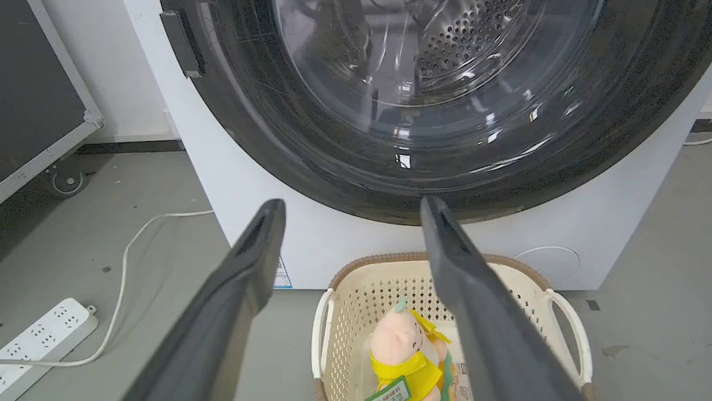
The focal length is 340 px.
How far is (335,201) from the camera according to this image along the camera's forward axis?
0.417 m

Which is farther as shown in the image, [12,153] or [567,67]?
[12,153]

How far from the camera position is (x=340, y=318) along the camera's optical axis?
0.476m

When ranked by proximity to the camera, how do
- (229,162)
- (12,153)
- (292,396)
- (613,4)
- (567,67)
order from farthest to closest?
(12,153)
(292,396)
(229,162)
(567,67)
(613,4)

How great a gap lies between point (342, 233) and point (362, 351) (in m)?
0.179

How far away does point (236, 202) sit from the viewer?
488 mm

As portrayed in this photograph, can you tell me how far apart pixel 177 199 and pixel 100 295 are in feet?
0.988

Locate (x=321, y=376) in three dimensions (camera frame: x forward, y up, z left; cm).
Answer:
(38.1, -19.5, 3.8)

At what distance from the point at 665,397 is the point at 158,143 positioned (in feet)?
4.461

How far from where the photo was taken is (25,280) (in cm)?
76.3

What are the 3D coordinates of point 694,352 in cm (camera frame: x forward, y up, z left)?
(49.4, -23.7, -52.4)

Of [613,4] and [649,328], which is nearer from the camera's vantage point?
[613,4]

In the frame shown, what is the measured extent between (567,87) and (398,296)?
0.365 meters

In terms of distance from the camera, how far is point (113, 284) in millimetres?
723

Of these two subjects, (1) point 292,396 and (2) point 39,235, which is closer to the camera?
(1) point 292,396

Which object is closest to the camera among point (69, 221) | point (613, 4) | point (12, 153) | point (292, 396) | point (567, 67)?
point (613, 4)

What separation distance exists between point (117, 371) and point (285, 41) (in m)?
0.606

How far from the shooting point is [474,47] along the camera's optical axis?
363mm

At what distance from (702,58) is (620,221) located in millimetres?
251

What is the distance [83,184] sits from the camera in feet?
3.380

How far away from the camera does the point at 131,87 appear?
3.255 feet

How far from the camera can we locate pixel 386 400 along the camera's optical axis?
0.376 m

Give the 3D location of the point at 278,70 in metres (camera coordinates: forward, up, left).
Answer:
(0.355, 0.138, 0.082)
